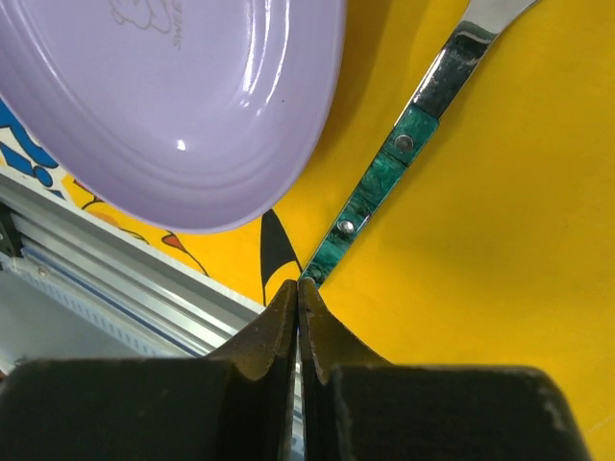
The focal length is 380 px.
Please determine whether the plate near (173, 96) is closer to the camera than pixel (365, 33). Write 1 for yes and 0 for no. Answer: 0
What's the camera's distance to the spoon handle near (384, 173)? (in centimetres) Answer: The spoon handle near (384, 173) is at a depth of 14 cm.
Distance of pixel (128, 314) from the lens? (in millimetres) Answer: From where the picture was taken, pixel (128, 314) is about 342 mm away.
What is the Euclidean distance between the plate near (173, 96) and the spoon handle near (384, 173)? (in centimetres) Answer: A straight line from the plate near (173, 96) to the spoon handle near (384, 173) would be 10 cm long.
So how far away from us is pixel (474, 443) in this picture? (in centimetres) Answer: In camera coordinates, pixel (474, 443) has a depth of 3 cm.
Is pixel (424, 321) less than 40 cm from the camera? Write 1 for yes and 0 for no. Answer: 1
